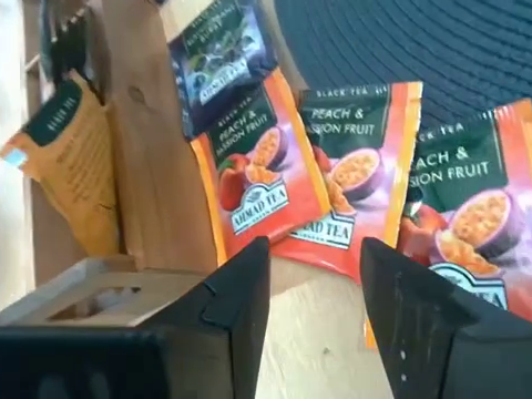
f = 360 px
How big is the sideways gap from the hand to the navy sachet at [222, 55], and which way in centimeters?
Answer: 4.5 centimeters left
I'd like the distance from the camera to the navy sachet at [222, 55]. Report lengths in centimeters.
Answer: 19.5 centimeters
